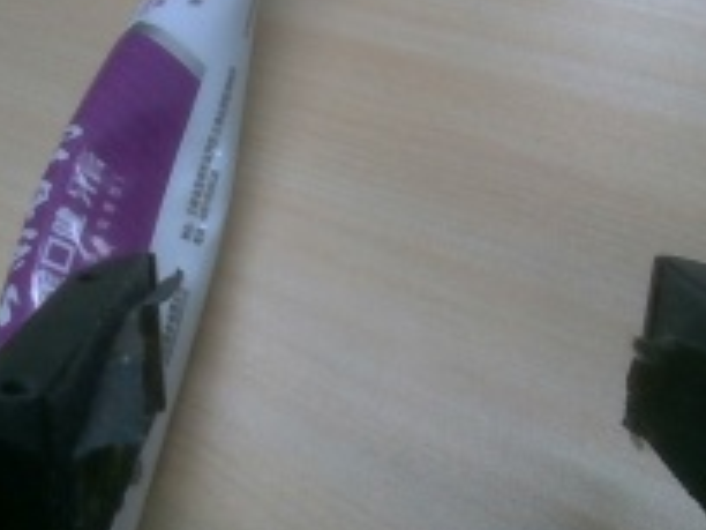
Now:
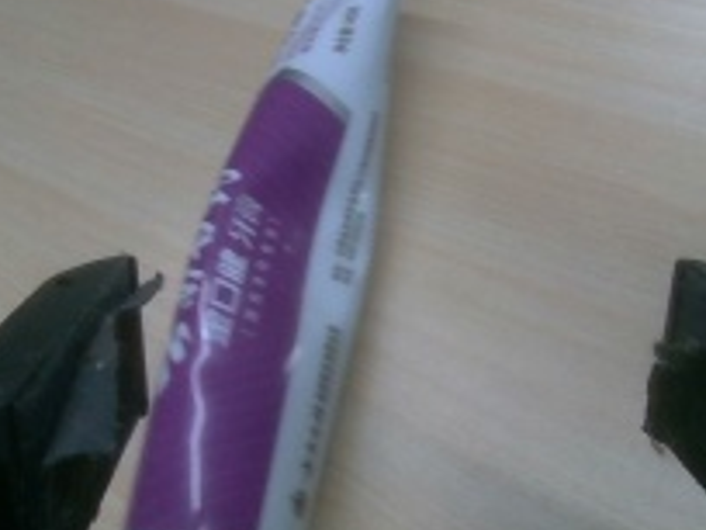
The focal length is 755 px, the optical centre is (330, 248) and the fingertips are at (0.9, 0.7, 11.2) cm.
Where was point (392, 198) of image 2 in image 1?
[249, 156]
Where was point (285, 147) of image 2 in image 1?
[134, 103]
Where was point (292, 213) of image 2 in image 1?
[139, 170]
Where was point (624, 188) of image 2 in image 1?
[488, 144]
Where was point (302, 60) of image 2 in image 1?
[157, 14]
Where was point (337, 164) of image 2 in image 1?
[190, 121]
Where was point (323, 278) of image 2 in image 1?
[172, 238]
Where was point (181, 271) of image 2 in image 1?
[18, 233]
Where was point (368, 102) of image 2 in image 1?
[224, 56]
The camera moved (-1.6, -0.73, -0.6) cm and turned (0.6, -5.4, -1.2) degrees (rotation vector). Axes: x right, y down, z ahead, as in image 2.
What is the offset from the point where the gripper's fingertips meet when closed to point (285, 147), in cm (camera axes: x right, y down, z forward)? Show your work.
In image 1: (134, 103)
Lens distortion: small
Without the rotation = (134, 103) rotated by (-0.6, 5.4, 1.2) degrees = (212, 111)
Shift in x = 212 - 285 = -73 px
Pixels from centre = 212 - 330 = -118 px
Depth = (focal length * move right - pixels from centre * move ahead) / shift = (755 * (-1.6) - (-118) * (-0.6)) / (-73) = (-1208 - 70.8) / (-73) = -1278.8 / (-73) = 17.5 cm
Right of the camera = (x - centre x) * depth / focal length = (285 - 330) * 17.5 / 755 = -1.0 cm
Down from the camera = (y - centre y) * depth / focal length = (147 - 248) * 17.5 / 755 = -2.3 cm
Offset = (right, down, depth) - fingertips = (-1.0, -2.3, 17.5) - (0.9, 0.7, 11.2) = (-1.9, -3.0, 6.3) cm
Between the fingers? no
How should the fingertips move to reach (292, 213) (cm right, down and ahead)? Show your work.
In image 1: (139, 170)
Lens distortion: small
Without the rotation = (139, 170) rotated by (-0.6, 5.4, 1.2) degrees = (215, 176)
Shift in x = 215 - 292 = -77 px
Pixels from centre = 215 - 330 = -115 px
Depth = (focal length * move right - pixels from centre * move ahead) / shift = (755 * (-1.6) - (-115) * (-0.6)) / (-77) = (-1208 - 69) / (-77) = -1277 / (-77) = 16.6 cm
Right of the camera = (x - centre x) * depth / focal length = (292 - 330) * 16.6 / 755 = -0.8 cm
Down from the camera = (y - centre y) * depth / focal length = (213 - 248) * 16.6 / 755 = -0.8 cm
Offset = (right, down, depth) - fingertips = (-0.8, -0.8, 16.6) - (0.9, 0.7, 11.2) = (-1.7, -1.5, 5.4) cm
Between the fingers? no
